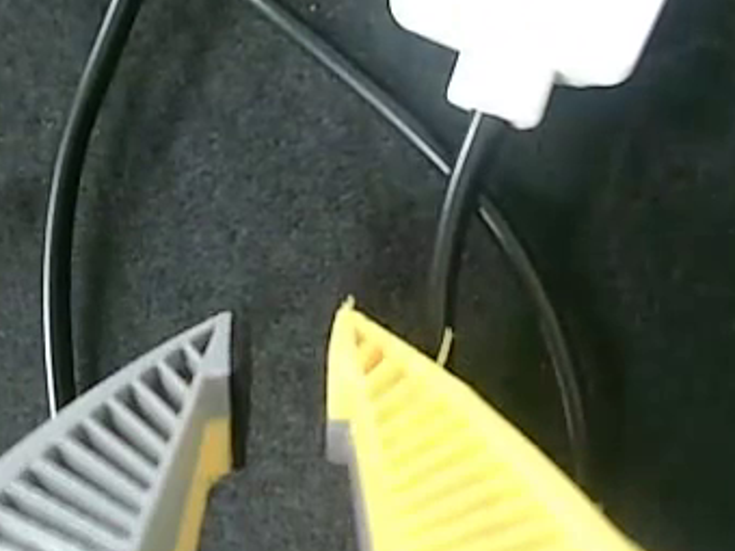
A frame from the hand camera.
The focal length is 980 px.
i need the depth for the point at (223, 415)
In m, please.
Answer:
~0.12 metres
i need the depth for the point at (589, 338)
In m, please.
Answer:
~0.14 metres
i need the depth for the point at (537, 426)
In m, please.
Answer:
~0.14 metres
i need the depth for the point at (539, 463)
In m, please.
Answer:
~0.10 metres
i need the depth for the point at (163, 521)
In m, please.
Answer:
~0.10 metres
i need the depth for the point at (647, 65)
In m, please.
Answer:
~0.13 metres
